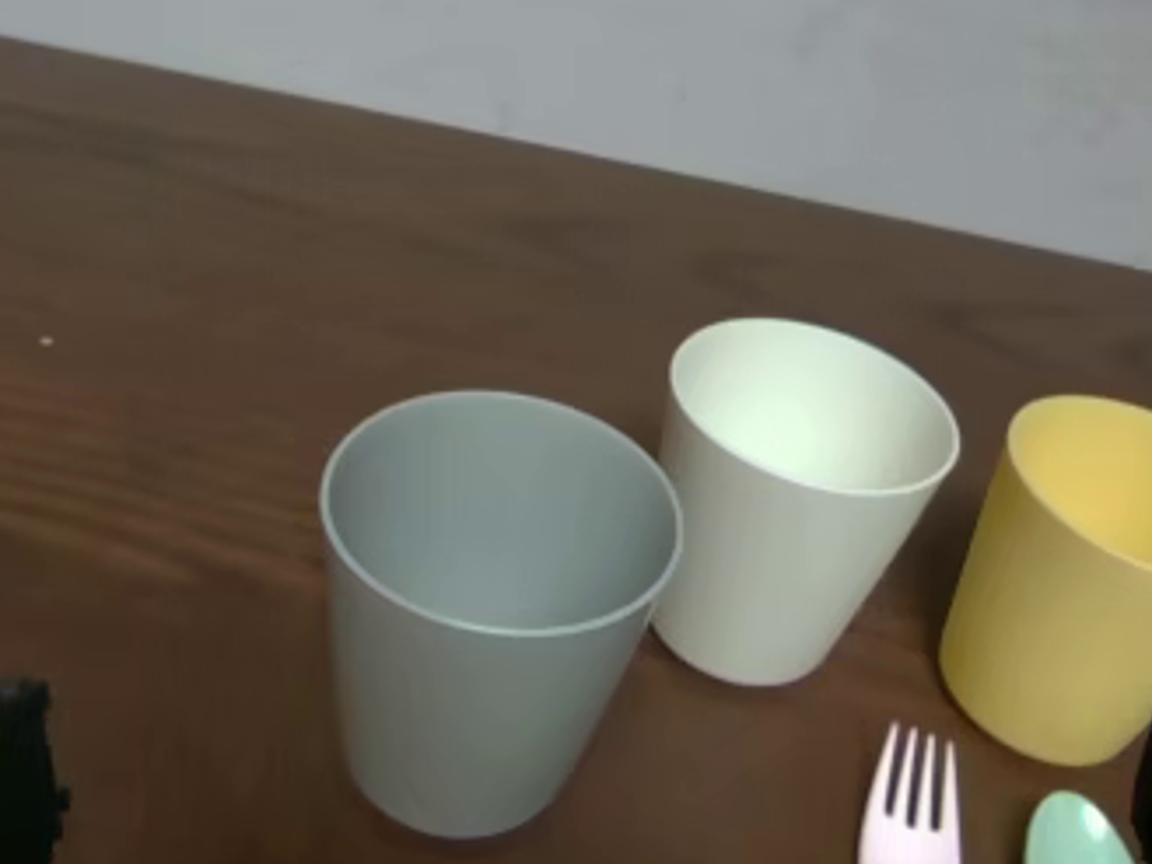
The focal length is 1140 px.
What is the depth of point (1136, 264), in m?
0.62
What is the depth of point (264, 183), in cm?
51.9
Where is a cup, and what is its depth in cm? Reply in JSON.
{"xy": [491, 501], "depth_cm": 28.6}
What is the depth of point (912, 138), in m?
0.59
